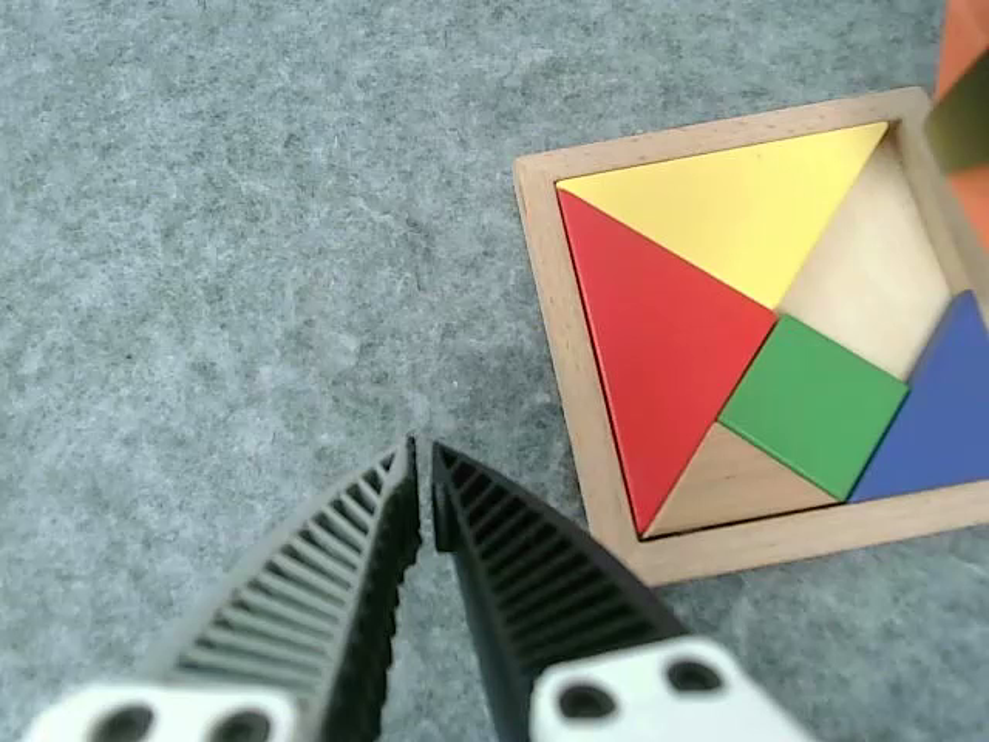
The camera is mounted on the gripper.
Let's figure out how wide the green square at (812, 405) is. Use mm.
About 34 mm.

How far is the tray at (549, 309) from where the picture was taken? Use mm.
About 174 mm.

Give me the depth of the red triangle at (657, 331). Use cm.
About 17.1 cm.

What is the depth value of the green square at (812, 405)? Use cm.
About 16.7 cm.

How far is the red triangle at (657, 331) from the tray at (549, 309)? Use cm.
About 2.7 cm.

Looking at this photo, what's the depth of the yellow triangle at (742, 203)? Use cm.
About 17.8 cm.

